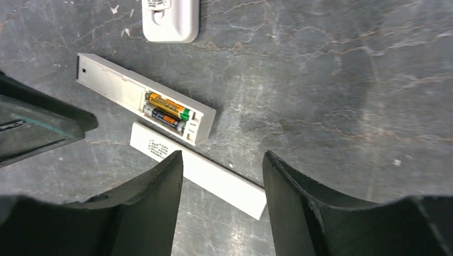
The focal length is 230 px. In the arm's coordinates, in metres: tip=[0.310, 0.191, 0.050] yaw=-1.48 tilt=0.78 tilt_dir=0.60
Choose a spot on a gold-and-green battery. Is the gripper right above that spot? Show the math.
Gold-and-green battery: pixel (181, 112)
Where the gripper would land: (246, 138)
Offset right in the picture ~ -0.046 m
Offset up in the picture ~ 0.021 m
Picture right, in the arm's axes = (cos(yaw), sin(yaw)) = (cos(-1.48), sin(-1.48)) = (0.091, -0.996)
Picture up, in the arm's axes = (-sin(yaw), cos(yaw)) = (0.996, 0.091)
Move = offset right * picture right + offset up * picture up = -0.046 * (0.091, -0.996) + 0.021 * (0.996, 0.091) = (0.017, 0.048) m
New position = tip + move = (0.310, 0.191) + (0.017, 0.048) = (0.327, 0.239) m
Distance to move = sqrt(0.017**2 + 0.048**2) = 0.051 m
Lined up (within 0.02 m)? 0.051 >= 0.02, so no
